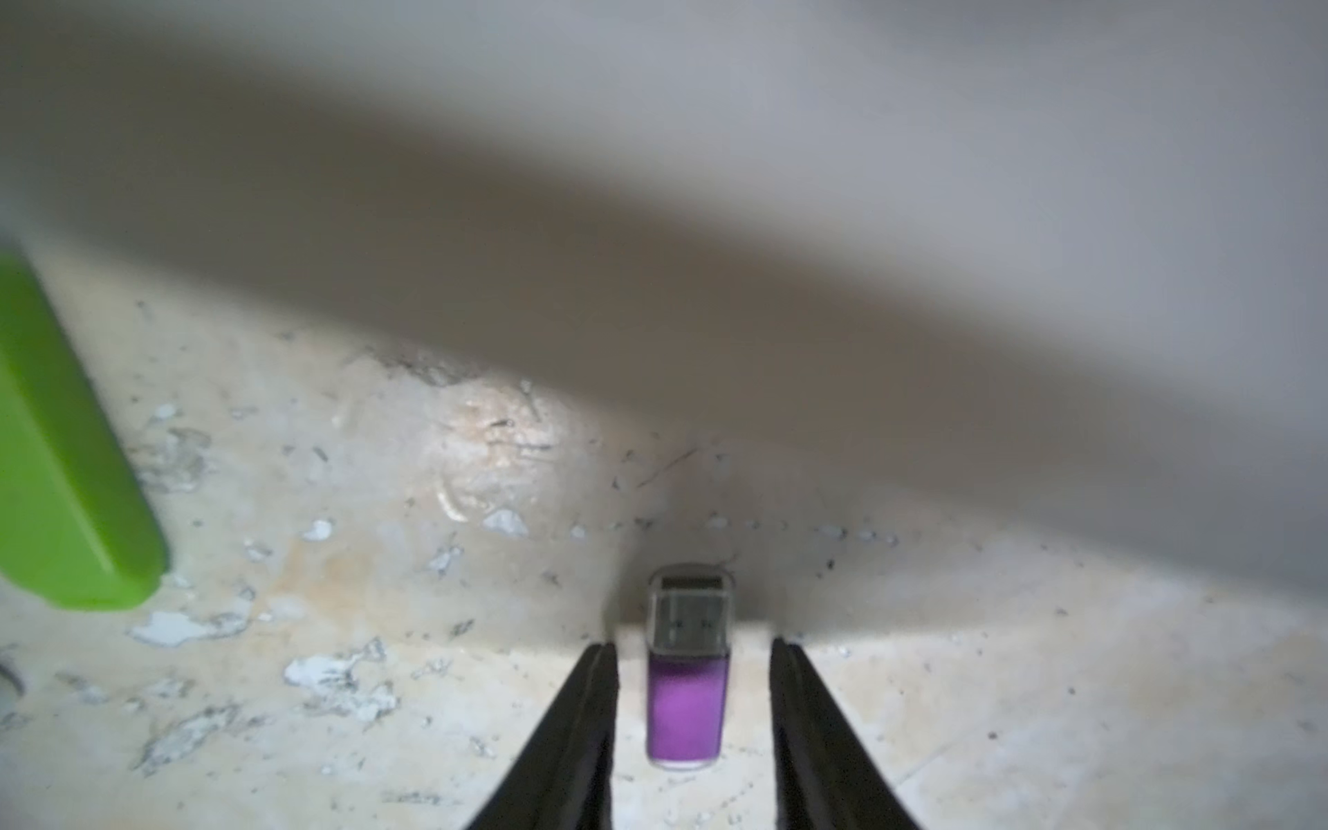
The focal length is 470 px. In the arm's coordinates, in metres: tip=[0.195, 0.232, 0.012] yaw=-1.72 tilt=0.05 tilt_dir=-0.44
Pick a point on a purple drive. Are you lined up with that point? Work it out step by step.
Purple drive: at (689, 624)
Where the gripper would land: (678, 672)
Error right in the picture ≈ 0.002 m
Error up in the picture ≈ 0.012 m
Picture right, in the arm's axes = (cos(yaw), sin(yaw)) = (cos(-1.72), sin(-1.72)) = (-0.149, -0.989)
Picture up, in the arm's axes = (-sin(yaw), cos(yaw)) = (0.989, -0.149)
Move = error right * picture right + error up * picture up = 0.002 * (-0.149, -0.989) + 0.012 * (0.989, -0.149) = (0.012, -0.004) m
Target = tip + move = (0.195, 0.232) + (0.012, -0.004) = (0.207, 0.228) m
Distance to move = sqrt(0.012^2 + (-0.004)^2) = 0.013 m
Lined up (within 0.02 m)? 0.013 < 0.02, so yes
